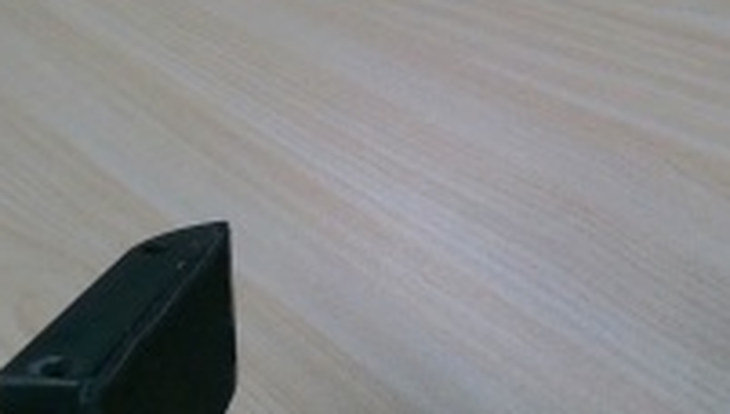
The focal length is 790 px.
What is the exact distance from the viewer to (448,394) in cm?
14.7

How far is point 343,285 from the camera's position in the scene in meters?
0.169

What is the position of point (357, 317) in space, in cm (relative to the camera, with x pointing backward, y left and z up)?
(-16.3, 0.1, -2.3)

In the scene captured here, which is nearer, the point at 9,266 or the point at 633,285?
the point at 633,285

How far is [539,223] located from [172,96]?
11.4 cm

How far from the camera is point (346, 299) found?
0.166 meters

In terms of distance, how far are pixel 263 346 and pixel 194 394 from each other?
8.0 centimetres

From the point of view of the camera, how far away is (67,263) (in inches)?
7.63

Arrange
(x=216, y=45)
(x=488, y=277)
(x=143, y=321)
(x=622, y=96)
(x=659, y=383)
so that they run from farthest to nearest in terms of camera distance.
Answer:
1. (x=216, y=45)
2. (x=622, y=96)
3. (x=488, y=277)
4. (x=659, y=383)
5. (x=143, y=321)

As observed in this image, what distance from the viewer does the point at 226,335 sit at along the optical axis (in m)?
0.095

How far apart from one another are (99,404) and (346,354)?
9.5 cm

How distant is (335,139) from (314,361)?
6.1cm

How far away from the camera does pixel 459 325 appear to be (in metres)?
0.155

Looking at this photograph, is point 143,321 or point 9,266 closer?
point 143,321

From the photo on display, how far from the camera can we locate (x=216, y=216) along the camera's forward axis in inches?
7.54

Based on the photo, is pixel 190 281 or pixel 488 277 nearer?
pixel 190 281

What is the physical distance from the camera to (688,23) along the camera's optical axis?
0.632 ft

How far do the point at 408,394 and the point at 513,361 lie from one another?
21mm

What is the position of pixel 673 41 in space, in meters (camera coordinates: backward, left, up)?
(-0.190, -0.077, 0.041)

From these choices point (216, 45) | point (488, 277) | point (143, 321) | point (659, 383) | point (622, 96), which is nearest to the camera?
point (143, 321)

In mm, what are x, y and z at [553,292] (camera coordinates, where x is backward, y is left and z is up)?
(-154, -38, -17)

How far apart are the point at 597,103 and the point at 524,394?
7.6 cm

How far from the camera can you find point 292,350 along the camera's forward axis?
0.162 meters
